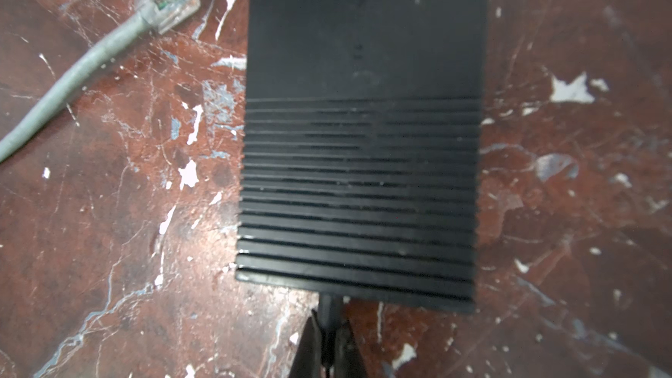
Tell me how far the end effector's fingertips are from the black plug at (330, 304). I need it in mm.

16 millimetres

